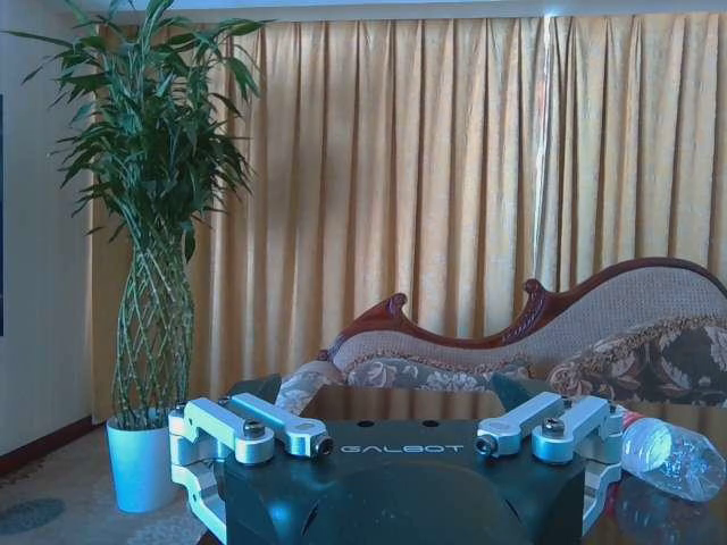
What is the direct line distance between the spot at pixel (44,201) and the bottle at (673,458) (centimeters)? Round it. About 270 centimeters
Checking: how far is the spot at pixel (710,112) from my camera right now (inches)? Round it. About 91 inches
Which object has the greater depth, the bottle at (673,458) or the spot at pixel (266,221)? The spot at pixel (266,221)
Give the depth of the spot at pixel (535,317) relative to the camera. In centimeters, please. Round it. About 188 centimeters
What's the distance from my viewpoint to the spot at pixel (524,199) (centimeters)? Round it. About 237 centimeters
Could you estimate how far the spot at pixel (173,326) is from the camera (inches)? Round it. About 76 inches
